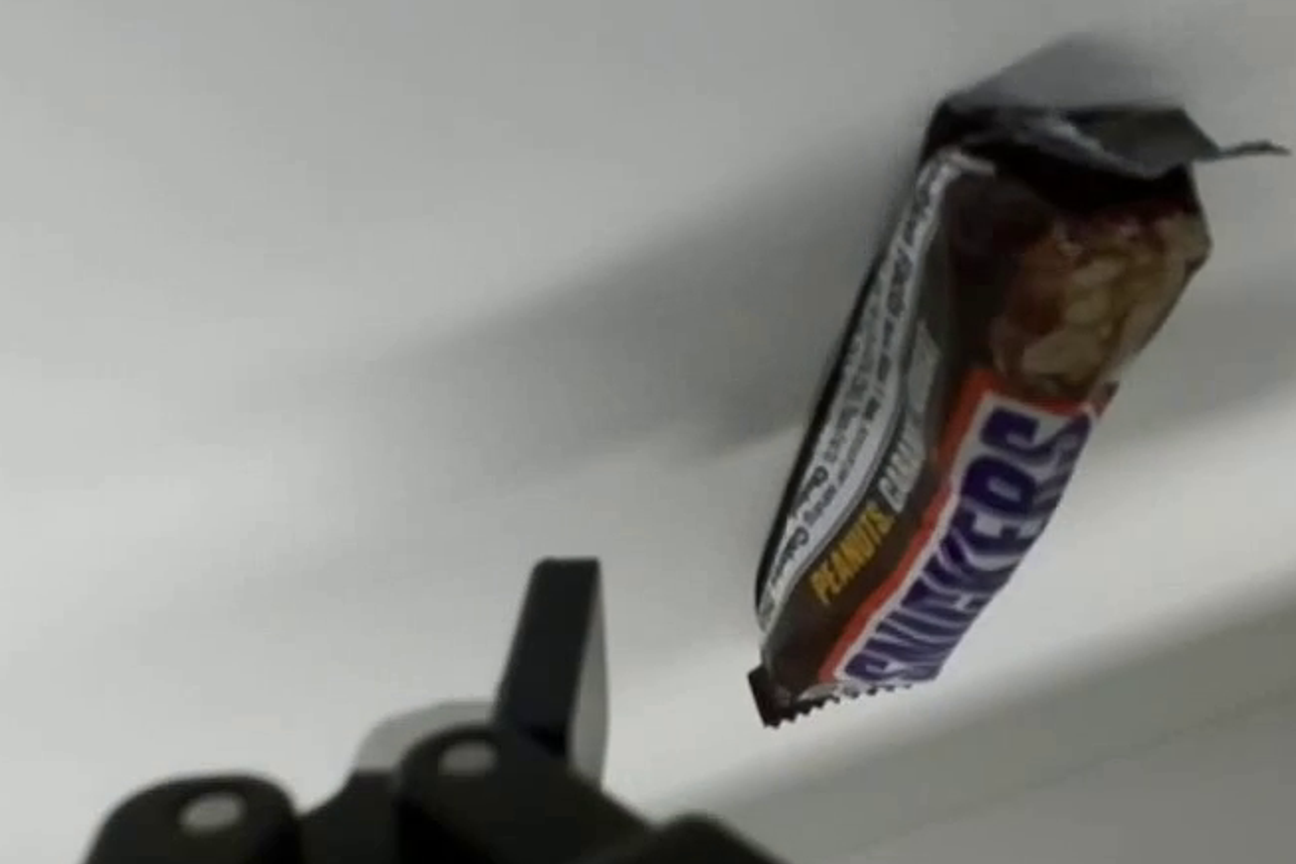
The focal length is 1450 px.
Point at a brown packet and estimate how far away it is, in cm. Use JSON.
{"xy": [975, 423], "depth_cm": 17.8}
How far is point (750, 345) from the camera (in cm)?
19.0
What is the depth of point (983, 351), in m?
0.17
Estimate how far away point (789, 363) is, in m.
0.20
